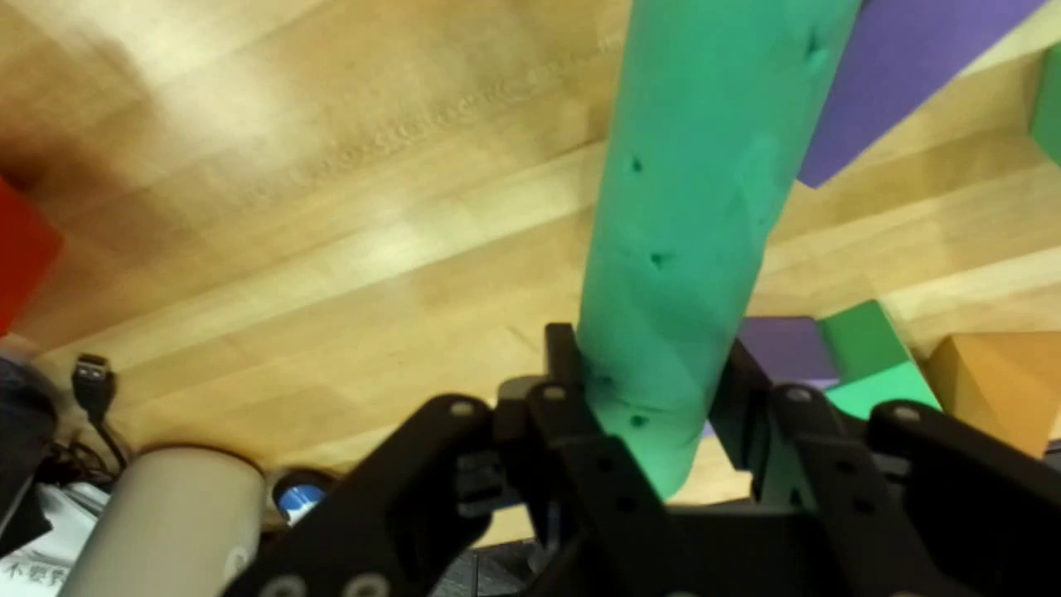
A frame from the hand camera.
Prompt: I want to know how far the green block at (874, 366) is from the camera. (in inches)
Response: 10.2 inches.

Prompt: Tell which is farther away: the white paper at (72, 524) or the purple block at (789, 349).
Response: The white paper.

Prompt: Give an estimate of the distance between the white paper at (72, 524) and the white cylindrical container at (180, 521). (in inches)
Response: 4.0 inches.

